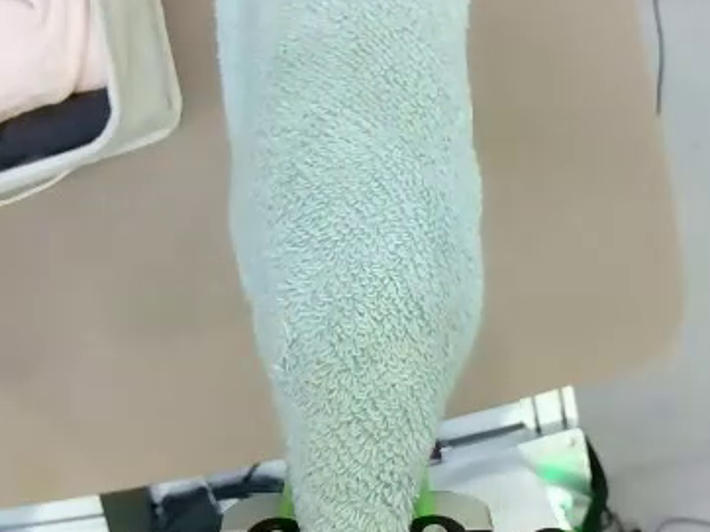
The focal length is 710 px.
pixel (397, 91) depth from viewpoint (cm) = 12.8
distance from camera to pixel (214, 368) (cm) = 56.6
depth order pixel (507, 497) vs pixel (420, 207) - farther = pixel (507, 497)
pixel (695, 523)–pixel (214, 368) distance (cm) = 162.3
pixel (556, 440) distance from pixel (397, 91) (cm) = 68.0
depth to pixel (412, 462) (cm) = 10.8
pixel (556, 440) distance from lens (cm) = 73.6
